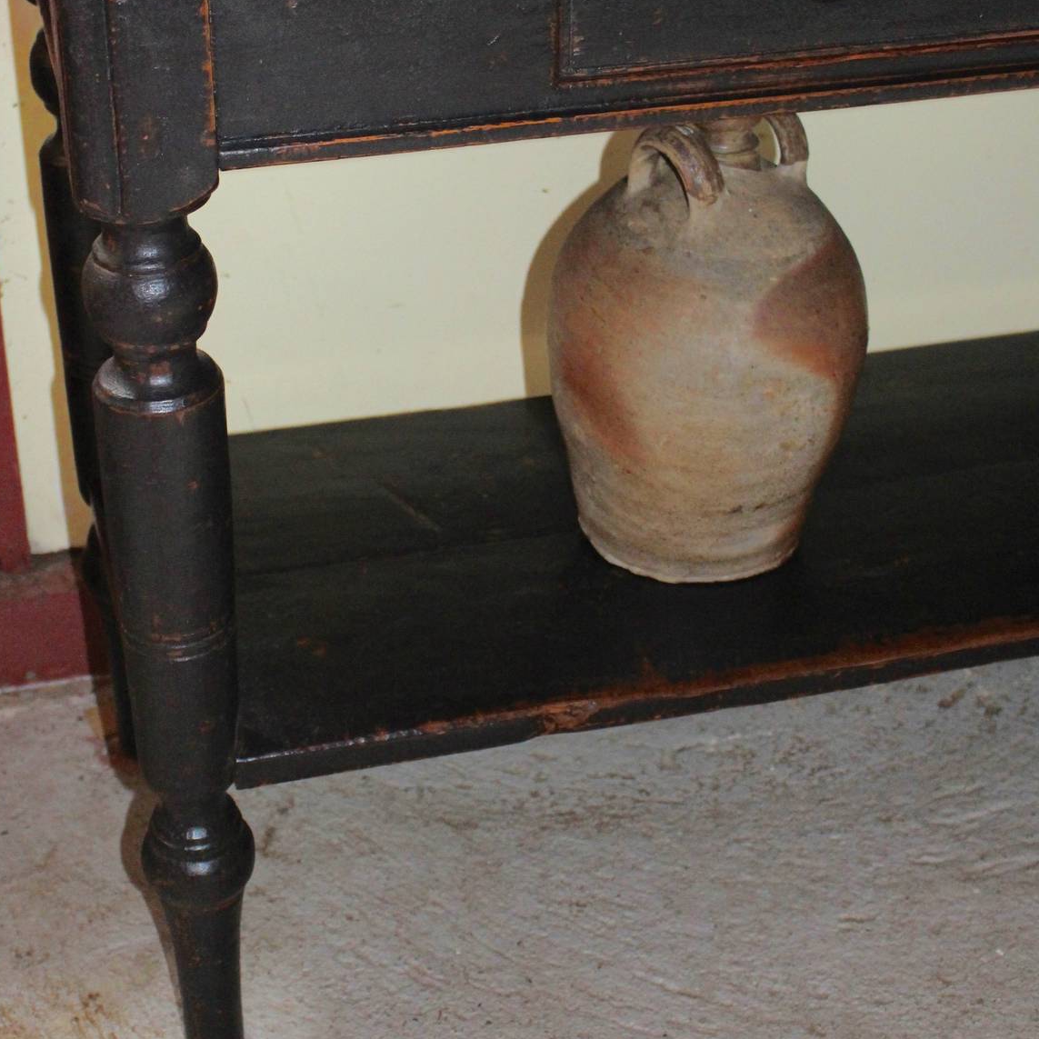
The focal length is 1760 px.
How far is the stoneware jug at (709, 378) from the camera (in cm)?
121.0
